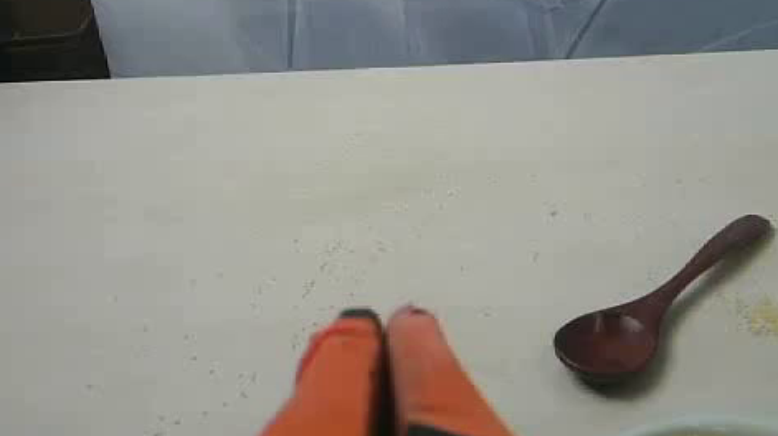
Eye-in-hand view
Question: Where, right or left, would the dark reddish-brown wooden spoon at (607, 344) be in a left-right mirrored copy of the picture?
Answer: Left

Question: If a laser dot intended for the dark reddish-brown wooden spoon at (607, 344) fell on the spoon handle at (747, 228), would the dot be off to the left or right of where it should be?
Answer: Right

